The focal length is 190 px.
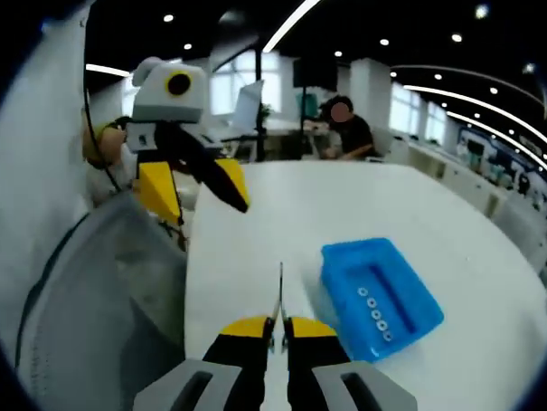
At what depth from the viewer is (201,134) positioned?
17.6 centimetres

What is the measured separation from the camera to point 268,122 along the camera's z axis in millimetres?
2674

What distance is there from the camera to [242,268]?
0.288 metres

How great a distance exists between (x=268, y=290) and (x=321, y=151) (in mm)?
2201

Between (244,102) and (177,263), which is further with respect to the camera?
(244,102)

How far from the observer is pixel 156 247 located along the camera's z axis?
252 millimetres

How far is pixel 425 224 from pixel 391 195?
173 mm

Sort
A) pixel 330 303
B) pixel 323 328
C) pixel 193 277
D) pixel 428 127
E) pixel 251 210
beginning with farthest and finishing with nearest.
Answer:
pixel 428 127 > pixel 251 210 > pixel 193 277 > pixel 330 303 > pixel 323 328

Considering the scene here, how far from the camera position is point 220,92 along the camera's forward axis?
3.340 m

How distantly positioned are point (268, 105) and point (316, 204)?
296.7 centimetres

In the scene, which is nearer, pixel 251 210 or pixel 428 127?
pixel 251 210

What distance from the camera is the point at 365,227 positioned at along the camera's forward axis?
0.395m

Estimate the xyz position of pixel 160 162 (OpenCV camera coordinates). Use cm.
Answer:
(-9.1, -3.7, 13.4)

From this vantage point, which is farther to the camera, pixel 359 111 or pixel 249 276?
pixel 359 111

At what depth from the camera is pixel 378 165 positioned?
2.908ft

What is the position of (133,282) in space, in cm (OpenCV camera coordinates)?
(-18.8, 9.7, 18.9)

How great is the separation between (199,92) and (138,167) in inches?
4.18

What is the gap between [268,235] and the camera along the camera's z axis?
1.194 feet

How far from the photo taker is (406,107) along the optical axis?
381.9 cm

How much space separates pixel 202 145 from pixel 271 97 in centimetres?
412.1

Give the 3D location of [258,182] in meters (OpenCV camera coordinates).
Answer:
(-0.048, -0.072, 0.592)

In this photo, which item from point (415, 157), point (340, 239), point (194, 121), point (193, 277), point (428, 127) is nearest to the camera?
point (194, 121)

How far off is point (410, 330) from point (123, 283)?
15.23 inches
